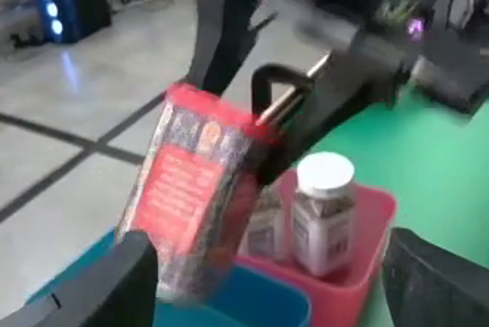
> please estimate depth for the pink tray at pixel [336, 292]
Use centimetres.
35 centimetres
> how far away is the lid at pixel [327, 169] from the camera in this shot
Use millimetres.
406 millimetres
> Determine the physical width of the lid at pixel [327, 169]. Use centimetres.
4 centimetres
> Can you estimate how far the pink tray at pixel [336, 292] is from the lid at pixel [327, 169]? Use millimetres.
104 millimetres
